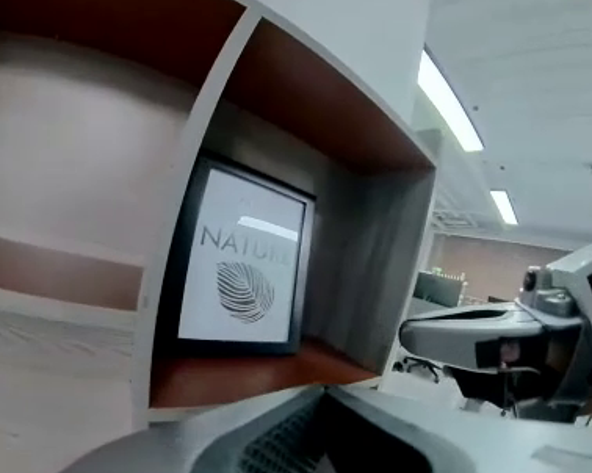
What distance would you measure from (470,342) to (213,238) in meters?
0.242

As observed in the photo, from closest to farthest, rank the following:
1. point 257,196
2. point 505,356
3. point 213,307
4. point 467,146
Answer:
point 505,356
point 213,307
point 257,196
point 467,146

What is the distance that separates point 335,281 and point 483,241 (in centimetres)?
541.7

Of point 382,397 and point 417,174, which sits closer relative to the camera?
point 382,397

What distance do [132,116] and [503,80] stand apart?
2494 millimetres

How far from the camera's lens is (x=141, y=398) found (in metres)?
0.113

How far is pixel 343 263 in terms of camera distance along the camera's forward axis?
0.360 m

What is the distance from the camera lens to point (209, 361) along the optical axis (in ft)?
0.675

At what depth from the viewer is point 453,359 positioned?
129 millimetres

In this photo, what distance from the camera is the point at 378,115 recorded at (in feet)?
0.717

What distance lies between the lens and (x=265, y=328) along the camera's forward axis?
25.2 centimetres

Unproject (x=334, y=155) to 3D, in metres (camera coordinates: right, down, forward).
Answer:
(0.054, -0.118, 0.336)

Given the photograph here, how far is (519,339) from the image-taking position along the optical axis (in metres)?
0.105

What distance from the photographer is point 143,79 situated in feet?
0.723

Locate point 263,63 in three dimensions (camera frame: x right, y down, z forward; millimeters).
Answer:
(-30, -154, 191)

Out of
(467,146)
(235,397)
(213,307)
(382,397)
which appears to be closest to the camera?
(382,397)

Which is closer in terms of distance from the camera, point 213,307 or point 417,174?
point 213,307

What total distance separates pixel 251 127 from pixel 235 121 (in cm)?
2.1

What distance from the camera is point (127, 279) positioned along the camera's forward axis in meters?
0.221

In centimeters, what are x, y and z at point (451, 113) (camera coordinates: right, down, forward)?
(122.6, -103.9, 160.7)

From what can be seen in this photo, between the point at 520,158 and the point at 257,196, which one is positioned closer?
the point at 257,196

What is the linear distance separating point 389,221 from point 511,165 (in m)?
3.388

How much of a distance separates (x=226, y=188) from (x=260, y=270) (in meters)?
0.098
